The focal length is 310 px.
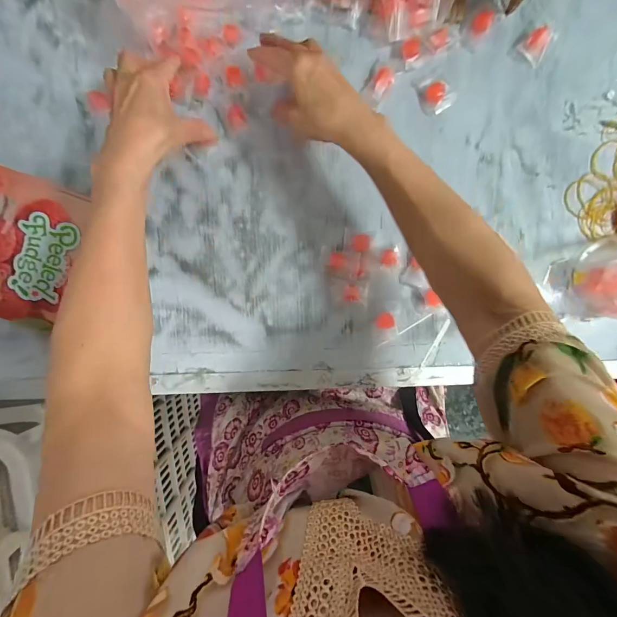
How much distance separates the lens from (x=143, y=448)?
0.231m

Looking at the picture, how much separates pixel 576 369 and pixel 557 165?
0.308 meters

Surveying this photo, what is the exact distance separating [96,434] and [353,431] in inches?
10.60

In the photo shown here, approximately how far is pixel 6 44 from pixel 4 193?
0.186 m

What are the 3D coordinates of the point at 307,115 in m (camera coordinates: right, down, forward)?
(-0.001, -0.187, 0.298)

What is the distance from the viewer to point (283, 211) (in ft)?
1.263

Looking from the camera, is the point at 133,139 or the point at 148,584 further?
the point at 133,139

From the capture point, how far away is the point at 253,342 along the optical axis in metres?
0.389

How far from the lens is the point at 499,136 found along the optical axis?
383 millimetres

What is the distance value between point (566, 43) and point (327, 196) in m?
0.341

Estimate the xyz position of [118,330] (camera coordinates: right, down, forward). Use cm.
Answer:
(-15.5, 1.8, 25.0)

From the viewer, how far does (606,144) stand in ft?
1.242

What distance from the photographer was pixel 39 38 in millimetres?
367

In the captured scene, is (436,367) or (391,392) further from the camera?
(391,392)

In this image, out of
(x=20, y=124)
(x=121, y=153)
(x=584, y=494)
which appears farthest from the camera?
(x=20, y=124)

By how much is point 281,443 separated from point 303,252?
239 millimetres

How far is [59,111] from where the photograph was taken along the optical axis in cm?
37.2

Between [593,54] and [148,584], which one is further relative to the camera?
[593,54]

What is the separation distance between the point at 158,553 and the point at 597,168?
59.0 cm

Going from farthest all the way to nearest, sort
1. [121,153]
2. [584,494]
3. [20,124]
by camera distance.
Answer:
[20,124] > [121,153] > [584,494]

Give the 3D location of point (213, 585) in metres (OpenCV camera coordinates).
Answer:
(-0.061, 0.178, 0.198)

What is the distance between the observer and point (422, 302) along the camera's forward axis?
388mm

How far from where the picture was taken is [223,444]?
435 millimetres
